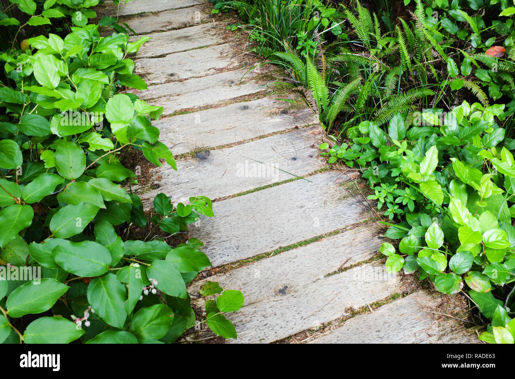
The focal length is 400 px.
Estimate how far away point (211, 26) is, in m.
2.006
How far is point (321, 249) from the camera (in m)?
1.167
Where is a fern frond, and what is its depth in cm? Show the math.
Position in the image: (399, 104)
Endpoints: (372, 120), (429, 89)
Span in the image = √((429 − 372)² + (120 − 89)²) = 65 px
Actual span ≈ 23.9 cm
Distance = focal length × actual span / span in the image = 400 × 23.9 / 65 = 147.1 cm
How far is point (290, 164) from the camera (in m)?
1.380
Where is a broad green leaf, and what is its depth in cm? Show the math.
Position in the image: (34, 297)
Endpoints: (7, 308), (67, 286)
Span in the image = √((67 − 7)² + (308 − 286)²) = 64 px
Actual span ≈ 11.2 cm
Distance = focal length × actual span / span in the image = 400 × 11.2 / 64 = 70.0 cm
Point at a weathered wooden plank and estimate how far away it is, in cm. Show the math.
Position in the image: (299, 265)
Endpoints: (195, 301), (381, 239)
Span in the image = √((381 − 195)² + (301 − 239)²) = 196 px
Actual span ≈ 55.6 cm
Distance = focal length × actual span / span in the image = 400 × 55.6 / 196 = 113.5 cm
